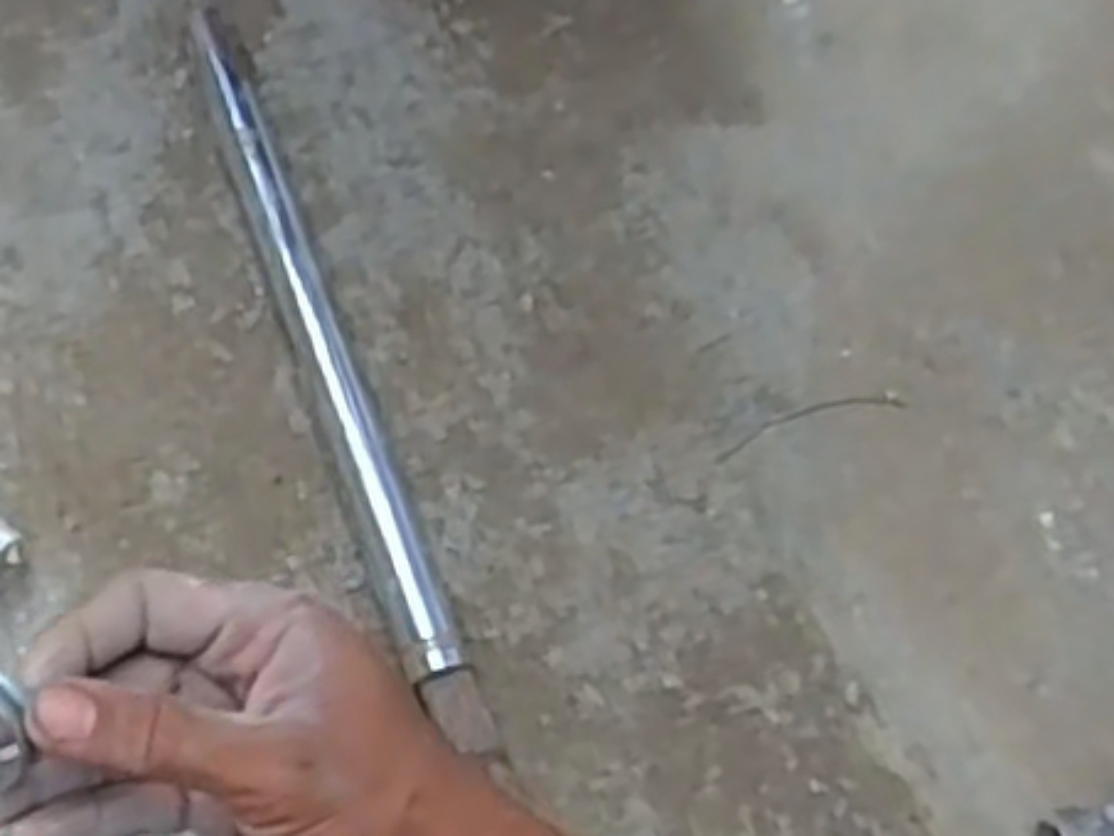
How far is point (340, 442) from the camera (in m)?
0.643
